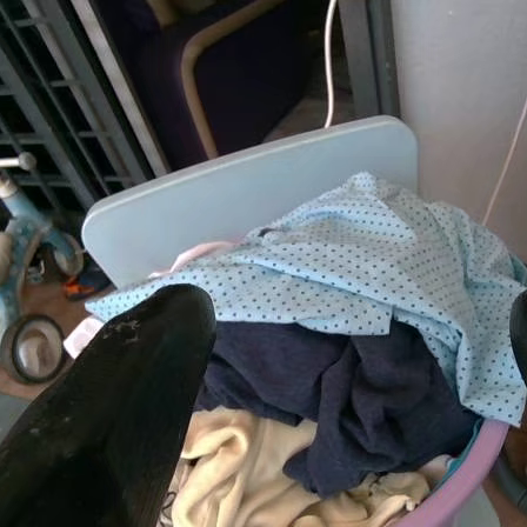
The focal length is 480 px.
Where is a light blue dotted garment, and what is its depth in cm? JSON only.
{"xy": [366, 265], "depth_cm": 29.6}
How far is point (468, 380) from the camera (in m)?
0.292
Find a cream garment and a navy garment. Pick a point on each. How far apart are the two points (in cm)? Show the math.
Cream garment: pixel (247, 493), depth ≈ 28.8 cm
Navy garment: pixel (353, 395), depth ≈ 27.5 cm
Offset across the image ≈ 9.0 cm
Depth offset = 28.8 - 27.5 = 1.3 cm
Straight-line distance = sqrt(offset across the image^2 + depth offset^2) = sqrt(9.0^2 + 1.3^2) = 9.1 cm
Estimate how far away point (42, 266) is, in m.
1.386
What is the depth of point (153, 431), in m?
0.071
